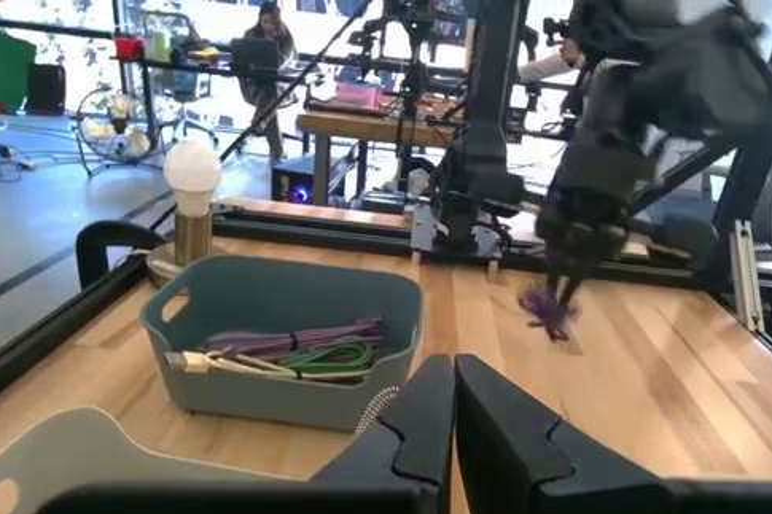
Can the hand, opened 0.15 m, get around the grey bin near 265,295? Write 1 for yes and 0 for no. 0
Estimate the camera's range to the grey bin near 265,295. Roughly 0.486 m
